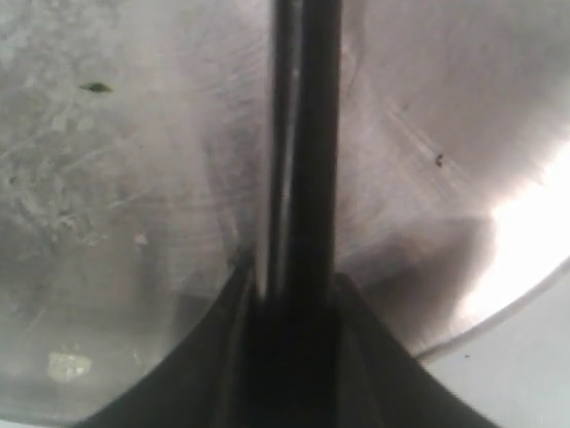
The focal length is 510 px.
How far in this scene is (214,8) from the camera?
104 mm

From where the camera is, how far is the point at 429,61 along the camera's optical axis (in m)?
0.111

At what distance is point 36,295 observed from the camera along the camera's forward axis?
0.118 metres

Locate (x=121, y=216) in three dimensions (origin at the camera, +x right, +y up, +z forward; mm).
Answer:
(-37, 0, 115)

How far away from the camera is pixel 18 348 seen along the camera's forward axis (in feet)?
0.399

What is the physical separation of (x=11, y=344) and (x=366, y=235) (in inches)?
3.41

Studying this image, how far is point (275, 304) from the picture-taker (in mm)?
103

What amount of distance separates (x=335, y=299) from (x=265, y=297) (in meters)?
0.014

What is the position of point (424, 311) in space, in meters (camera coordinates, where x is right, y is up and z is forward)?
(0.035, -0.024, 0.127)

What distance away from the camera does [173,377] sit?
78mm

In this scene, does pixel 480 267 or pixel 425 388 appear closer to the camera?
pixel 425 388

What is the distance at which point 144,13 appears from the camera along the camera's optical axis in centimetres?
10.4

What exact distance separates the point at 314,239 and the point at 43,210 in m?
0.060

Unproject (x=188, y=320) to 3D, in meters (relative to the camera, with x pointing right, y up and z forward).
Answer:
(-0.023, -0.025, 0.122)

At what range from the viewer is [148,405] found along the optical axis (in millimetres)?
71

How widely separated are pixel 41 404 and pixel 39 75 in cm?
7.8

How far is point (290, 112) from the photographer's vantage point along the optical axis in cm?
10.3

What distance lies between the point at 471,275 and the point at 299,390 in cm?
5.3

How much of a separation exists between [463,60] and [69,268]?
10.0cm

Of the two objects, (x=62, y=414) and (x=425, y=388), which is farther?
(x=62, y=414)

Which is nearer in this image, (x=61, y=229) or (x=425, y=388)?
(x=425, y=388)
